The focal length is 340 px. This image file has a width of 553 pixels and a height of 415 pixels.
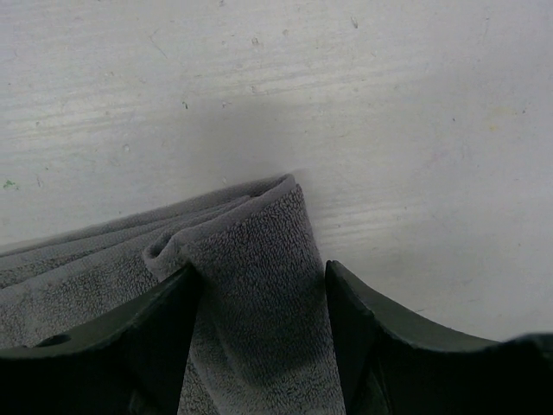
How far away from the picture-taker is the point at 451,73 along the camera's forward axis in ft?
0.505

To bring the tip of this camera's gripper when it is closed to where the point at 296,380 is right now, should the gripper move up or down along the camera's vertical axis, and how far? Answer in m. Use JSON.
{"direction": "down", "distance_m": 0.055}

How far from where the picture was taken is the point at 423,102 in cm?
15.6

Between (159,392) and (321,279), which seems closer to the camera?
(159,392)

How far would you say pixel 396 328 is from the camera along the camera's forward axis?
76 millimetres

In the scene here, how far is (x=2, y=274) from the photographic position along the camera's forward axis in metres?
0.157

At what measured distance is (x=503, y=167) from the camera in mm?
168

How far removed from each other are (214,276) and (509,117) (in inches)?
6.22

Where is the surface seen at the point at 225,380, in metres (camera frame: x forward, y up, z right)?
(0.157, -0.080, -0.026)

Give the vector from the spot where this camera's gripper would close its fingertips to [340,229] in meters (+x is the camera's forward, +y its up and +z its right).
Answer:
(0.020, 0.015, 0.037)

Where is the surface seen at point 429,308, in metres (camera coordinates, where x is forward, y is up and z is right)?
(0.185, -0.054, 0.081)

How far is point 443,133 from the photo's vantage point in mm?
161

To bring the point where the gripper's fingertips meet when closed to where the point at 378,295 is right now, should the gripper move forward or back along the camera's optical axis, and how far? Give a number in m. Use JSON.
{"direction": "back", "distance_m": 0.045}

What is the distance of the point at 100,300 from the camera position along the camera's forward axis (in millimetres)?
162

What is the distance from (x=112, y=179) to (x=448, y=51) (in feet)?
0.535

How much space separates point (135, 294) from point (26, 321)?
0.184ft

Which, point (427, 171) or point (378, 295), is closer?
point (378, 295)

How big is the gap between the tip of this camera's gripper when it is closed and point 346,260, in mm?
48

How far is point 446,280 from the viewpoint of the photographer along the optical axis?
182 millimetres

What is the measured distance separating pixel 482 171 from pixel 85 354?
180 millimetres

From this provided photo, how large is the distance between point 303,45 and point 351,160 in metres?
0.055

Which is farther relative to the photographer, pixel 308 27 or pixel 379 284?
pixel 379 284

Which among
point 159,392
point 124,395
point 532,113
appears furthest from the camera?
point 532,113

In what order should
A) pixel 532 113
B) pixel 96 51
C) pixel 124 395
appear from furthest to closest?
1. pixel 532 113
2. pixel 96 51
3. pixel 124 395

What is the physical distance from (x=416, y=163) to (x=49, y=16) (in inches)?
6.71

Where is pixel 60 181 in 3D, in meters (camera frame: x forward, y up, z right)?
(0.150, 0.013, -0.100)

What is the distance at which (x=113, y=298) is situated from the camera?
16.2cm
